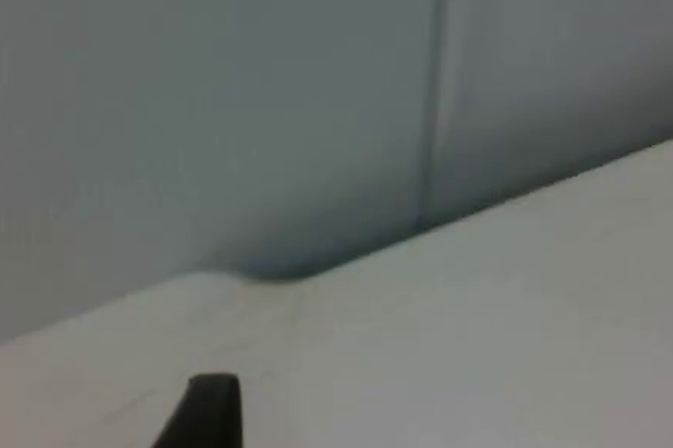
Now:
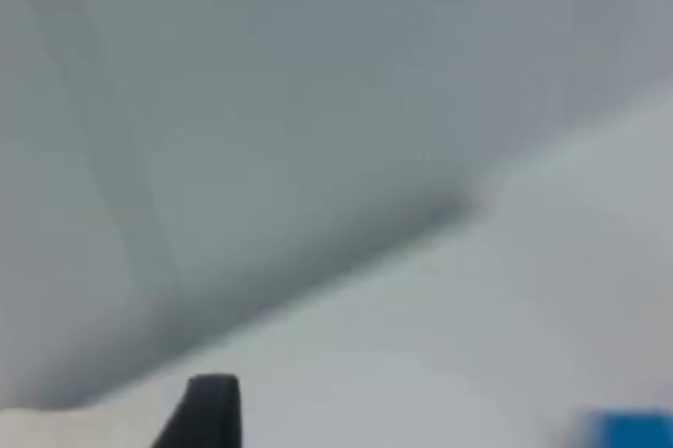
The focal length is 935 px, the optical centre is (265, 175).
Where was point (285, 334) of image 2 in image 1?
[574, 231]
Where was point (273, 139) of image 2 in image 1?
out of view
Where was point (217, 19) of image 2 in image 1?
out of view
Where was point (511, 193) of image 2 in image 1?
out of view
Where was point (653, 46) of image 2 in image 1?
out of view
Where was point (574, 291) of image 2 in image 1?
out of view
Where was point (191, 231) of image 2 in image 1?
[456, 83]
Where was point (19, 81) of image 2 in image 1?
out of view
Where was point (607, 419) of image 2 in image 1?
out of view
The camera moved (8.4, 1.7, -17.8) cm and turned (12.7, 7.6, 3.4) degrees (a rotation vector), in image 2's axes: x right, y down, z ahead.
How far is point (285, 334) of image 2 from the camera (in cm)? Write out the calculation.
Match in image 1: (574, 231)
Lens distortion: small
Corrected for the turn = (574, 231) rotated by (-12.7, -7.6, -3.4) degrees = (459, 425)
Shift in x = 459 - 285 = 174 px
Pixels from centre = 459 - 265 = 194 px
Depth = (focal length × move right - pixels from centre × move ahead) / shift = (935 × 8.4 - 194 × (-17.8)) / 174 = (7854 - (-3453.2)) / 174 = 11307.2 / 174 = 65.0 cm
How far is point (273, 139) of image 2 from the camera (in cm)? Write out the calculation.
Match in image 1: out of view, so can't triangulate
Depth ≈ 63.8 cm
